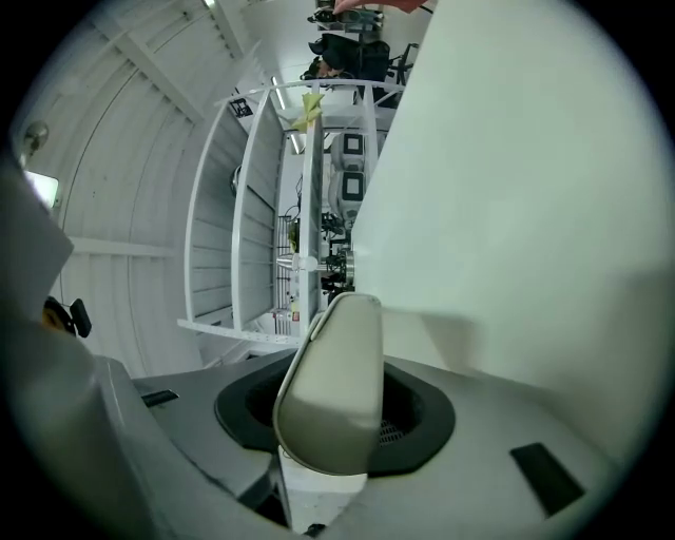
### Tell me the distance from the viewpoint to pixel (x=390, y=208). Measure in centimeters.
17.6 cm

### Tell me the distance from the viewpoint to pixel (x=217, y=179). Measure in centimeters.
102.4 cm

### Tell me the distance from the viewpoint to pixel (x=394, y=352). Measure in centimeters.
15.6 cm

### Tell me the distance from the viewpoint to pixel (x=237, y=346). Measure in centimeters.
520.2 cm

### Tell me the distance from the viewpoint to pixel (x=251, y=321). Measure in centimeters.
99.2 cm

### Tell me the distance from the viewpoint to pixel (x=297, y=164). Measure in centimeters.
339.2 cm

